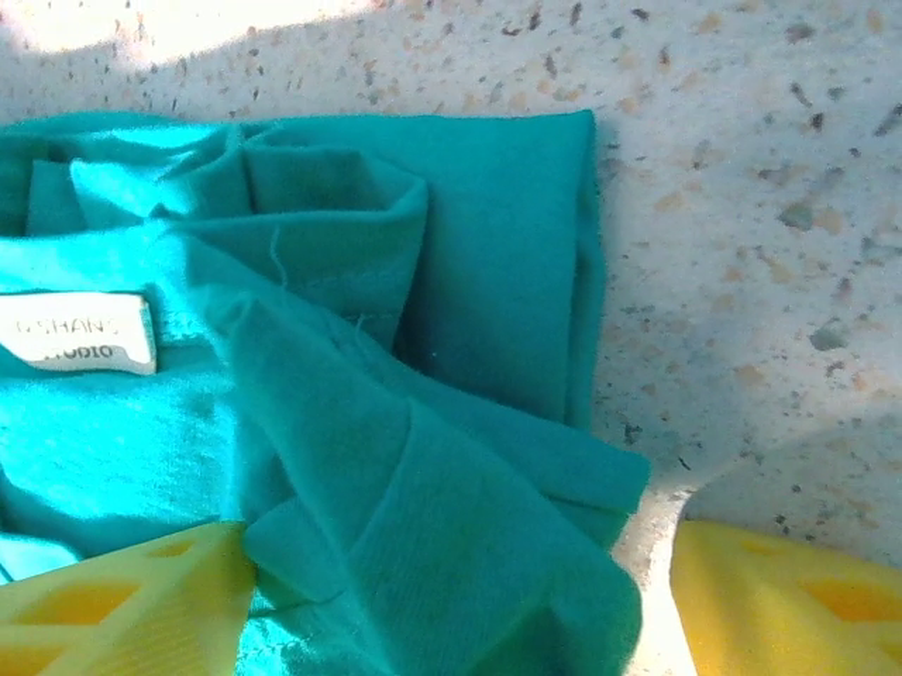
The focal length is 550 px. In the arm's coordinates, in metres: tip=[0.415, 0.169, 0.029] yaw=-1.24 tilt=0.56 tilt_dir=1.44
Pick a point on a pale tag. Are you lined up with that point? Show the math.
Pale tag: pixel (58, 331)
Where the gripper would land: (461, 548)
Error right in the image ≈ -0.070 m
Error up in the image ≈ 0.036 m
Image right, in the arm's axes = (cos(yaw), sin(yaw)) = (cos(-1.24), sin(-1.24)) = (0.325, -0.946)
Image up, in the arm's axes = (-sin(yaw), cos(yaw)) = (0.946, 0.325)
Move = error right × image right + error up × image up = -0.070 × (0.325, -0.946) + 0.036 × (0.946, 0.325) = (0.011, 0.078) m
New position = tip + move = (0.415, 0.169) + (0.011, 0.078) = (0.426, 0.247) m
Distance to move = √(0.011² + 0.078²) = 0.079 m
Lined up (within 0.02 m)? 0.079 ≥ 0.02, so no
